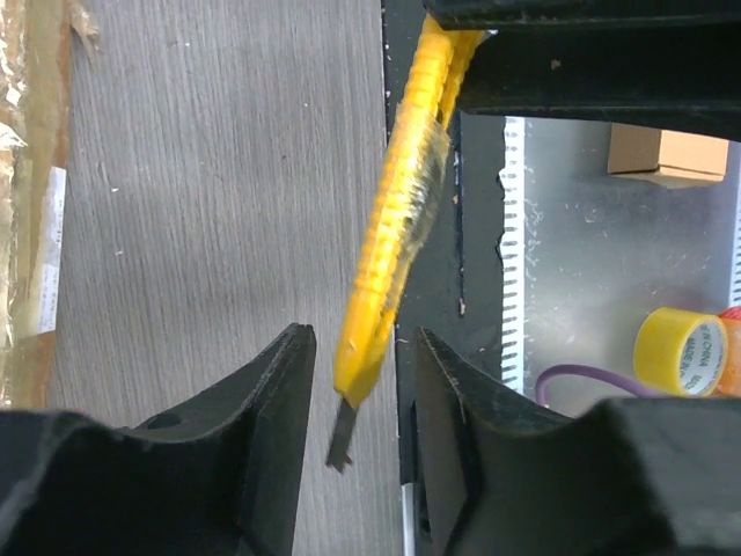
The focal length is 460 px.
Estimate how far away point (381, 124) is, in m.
0.316
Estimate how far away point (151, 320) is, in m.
0.266
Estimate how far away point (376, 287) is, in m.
0.104
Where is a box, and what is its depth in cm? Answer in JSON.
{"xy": [673, 159], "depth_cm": 38.1}
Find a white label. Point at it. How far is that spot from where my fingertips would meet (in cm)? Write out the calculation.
Where the fingertips would meet: at (361, 336), depth ≈ 14.9 cm
White label: at (58, 176), depth ≈ 20.0 cm
Forward = object depth - fingertip depth = 20.0 - 14.9 = 5.1 cm
Right of the fingertips ≈ -13.6 cm
Down from the fingertips ≈ -6.4 cm
Distance = √(forward² + right² + down²) = √(5.1² + (-13.6)² + (-6.4)²) = 15.9 cm
